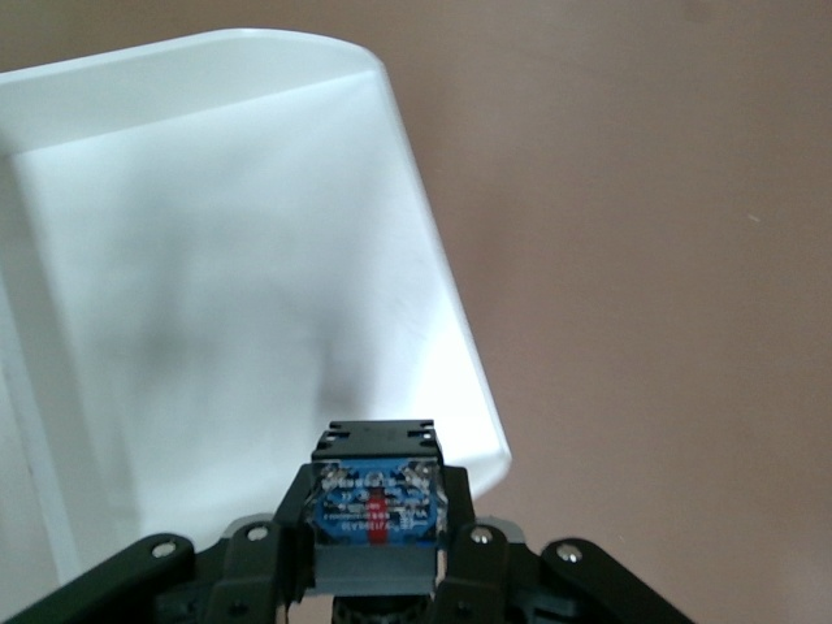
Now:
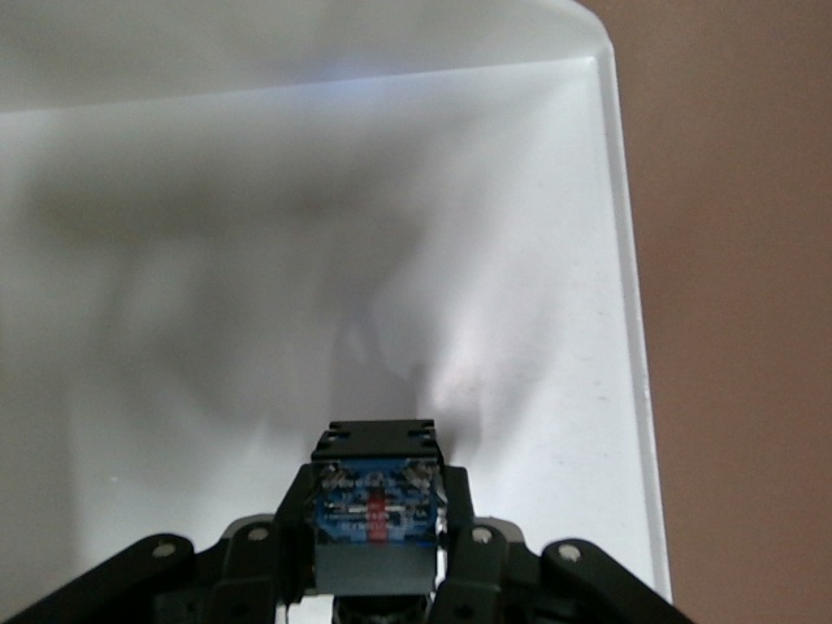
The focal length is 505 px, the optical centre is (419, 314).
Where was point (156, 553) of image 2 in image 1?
on the gripper
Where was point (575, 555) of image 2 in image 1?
on the gripper
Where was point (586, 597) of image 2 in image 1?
on the gripper
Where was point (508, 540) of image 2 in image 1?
on the gripper
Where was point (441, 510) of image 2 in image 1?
on the gripper
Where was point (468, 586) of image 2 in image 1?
on the gripper
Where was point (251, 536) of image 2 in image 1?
on the gripper
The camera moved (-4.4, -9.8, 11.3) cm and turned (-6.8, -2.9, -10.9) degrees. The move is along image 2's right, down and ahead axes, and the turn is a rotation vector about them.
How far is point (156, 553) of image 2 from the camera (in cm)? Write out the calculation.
In image 1: it moves with the camera, so can't triangulate
Depth: about 10.7 cm
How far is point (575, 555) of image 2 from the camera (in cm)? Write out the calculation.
In image 1: it moves with the camera, so can't triangulate
Depth: about 10.7 cm
